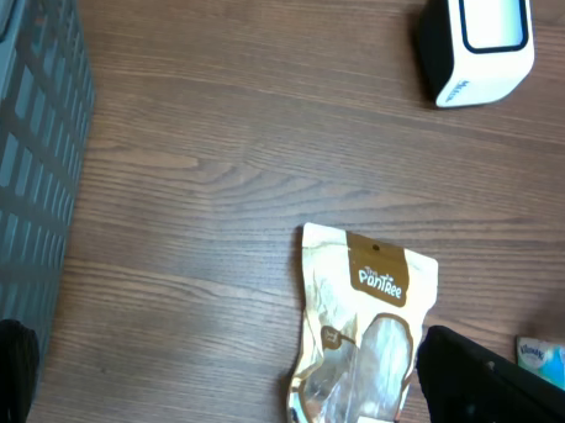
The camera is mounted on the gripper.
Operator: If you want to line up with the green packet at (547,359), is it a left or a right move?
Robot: Right, judging by the image.
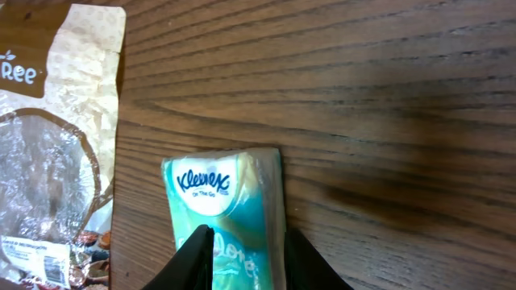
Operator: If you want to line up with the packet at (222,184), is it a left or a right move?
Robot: Left, judging by the image.
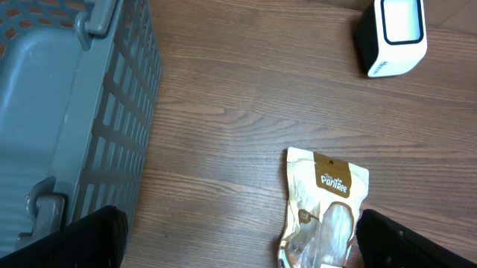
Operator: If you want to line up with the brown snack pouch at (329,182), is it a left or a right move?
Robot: Right, judging by the image.
